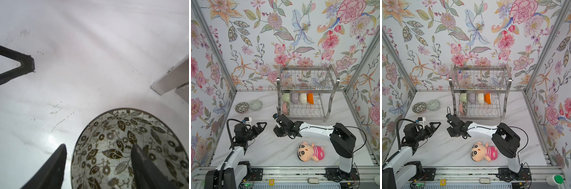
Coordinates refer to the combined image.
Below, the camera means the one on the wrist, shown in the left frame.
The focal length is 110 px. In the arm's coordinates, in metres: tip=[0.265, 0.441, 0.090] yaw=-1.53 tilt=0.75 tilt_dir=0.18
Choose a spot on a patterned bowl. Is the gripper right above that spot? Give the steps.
Patterned bowl: at (122, 127)
Where the gripper would land: (102, 139)
Error right in the image ≈ 0.030 m
Error up in the image ≈ 0.015 m
Image right, in the arm's axes = (cos(yaw), sin(yaw)) = (cos(-1.53), sin(-1.53)) = (0.041, -0.999)
Image up, in the arm's axes = (-sin(yaw), cos(yaw)) = (0.999, 0.041)
Move = error right × image right + error up × image up = 0.030 × (0.041, -0.999) + 0.015 × (0.999, 0.041) = (0.016, -0.029) m
New position = tip + move = (0.265, 0.441) + (0.016, -0.029) = (0.281, 0.412) m
Length of the move = √(0.016² + (-0.029)²) = 0.033 m
Lined up (within 0.02 m)? 0.033 ≥ 0.02, so no
